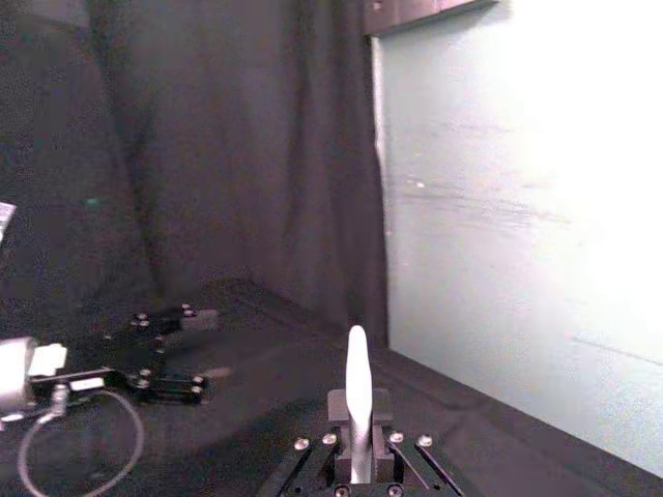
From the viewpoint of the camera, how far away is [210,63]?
68.6 cm

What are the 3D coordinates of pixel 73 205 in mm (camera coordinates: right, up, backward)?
(-409, 69, -642)

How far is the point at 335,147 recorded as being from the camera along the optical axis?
2.666 ft

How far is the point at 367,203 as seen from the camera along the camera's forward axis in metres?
0.87

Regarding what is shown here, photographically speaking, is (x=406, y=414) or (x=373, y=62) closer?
(x=406, y=414)

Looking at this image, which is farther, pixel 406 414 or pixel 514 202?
pixel 514 202

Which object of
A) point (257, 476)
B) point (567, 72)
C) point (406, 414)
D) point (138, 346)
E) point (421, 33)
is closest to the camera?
point (138, 346)

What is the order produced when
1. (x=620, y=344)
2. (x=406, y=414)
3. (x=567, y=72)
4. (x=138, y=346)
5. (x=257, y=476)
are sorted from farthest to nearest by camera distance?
(x=620, y=344) > (x=567, y=72) > (x=406, y=414) > (x=257, y=476) > (x=138, y=346)

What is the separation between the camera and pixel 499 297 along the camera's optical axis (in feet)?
2.45

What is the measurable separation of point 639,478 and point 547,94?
485 mm

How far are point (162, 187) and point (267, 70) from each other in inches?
10.99

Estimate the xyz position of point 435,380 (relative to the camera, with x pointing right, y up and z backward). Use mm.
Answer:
(124, -157, -484)

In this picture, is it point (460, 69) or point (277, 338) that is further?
point (460, 69)

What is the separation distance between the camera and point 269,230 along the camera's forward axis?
2.666 feet

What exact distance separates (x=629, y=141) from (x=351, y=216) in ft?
1.62

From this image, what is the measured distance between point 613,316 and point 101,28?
2.897 feet

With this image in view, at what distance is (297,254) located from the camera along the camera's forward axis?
2.806ft

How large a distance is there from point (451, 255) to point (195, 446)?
0.57 metres

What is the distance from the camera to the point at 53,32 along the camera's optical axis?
579 mm

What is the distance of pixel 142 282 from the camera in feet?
2.39

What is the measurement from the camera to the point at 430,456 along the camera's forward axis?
11.9cm

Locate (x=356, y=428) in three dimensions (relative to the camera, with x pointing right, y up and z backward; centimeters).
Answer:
(0.9, -6.2, -14.0)

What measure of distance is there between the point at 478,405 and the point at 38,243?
2.198 feet
